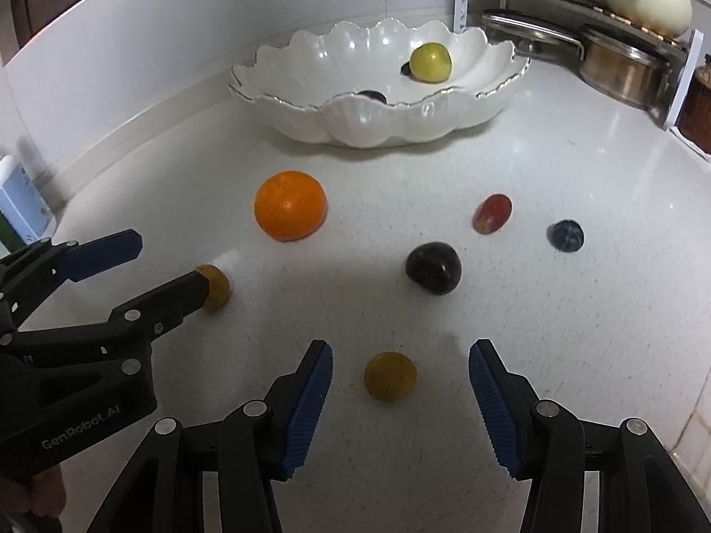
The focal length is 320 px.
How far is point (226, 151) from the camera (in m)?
0.270
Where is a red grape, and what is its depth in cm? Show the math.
Position in the image: (491, 213)
Edges: (481, 203), (503, 226)
Apparent size = √((503 − 481)² + (226 − 203)²) = 32 px
Physical size ≈ 2.0 cm
Distance = focal length × physical size ÷ apparent size = 320 × 2.0 ÷ 32 = 20.0 cm
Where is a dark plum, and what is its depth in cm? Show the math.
Position in the image: (433, 267)
Edges: (412, 250), (458, 282)
Apparent size = √((458 − 412)² + (282 − 250)²) = 56 px
Physical size ≈ 2.9 cm
Distance = focal length × physical size ÷ apparent size = 320 × 2.9 ÷ 56 = 16.6 cm
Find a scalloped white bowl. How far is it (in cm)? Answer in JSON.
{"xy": [375, 121], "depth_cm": 19.3}
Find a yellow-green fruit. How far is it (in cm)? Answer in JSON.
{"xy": [431, 62], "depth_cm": 29.9}
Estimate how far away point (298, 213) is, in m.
0.178
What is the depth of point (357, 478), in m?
0.114
